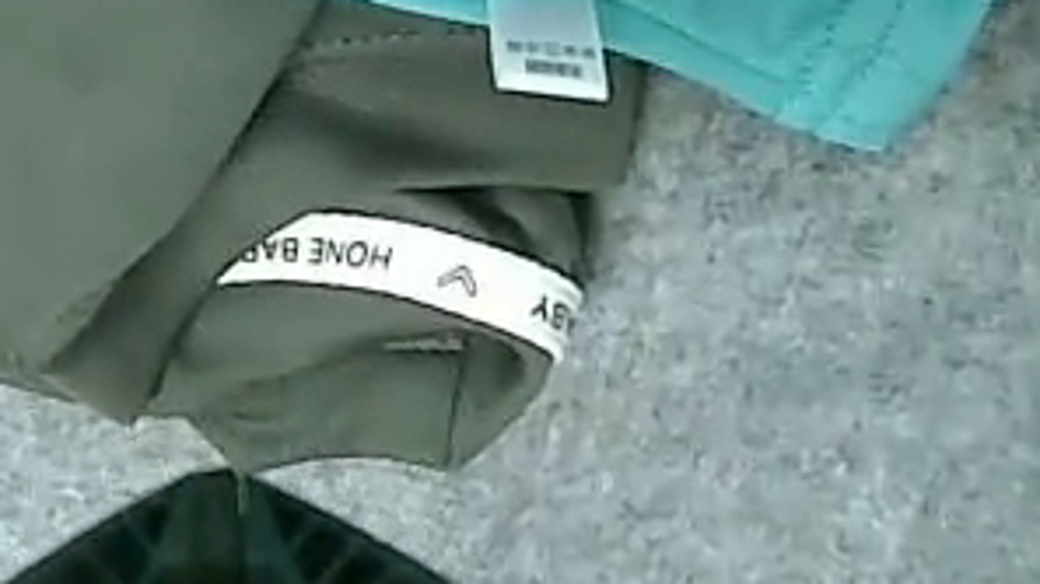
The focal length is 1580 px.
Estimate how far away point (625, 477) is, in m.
0.23
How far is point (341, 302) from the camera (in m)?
0.21
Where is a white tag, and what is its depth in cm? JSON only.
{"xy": [330, 250], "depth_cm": 21.1}
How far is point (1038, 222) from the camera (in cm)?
21.9
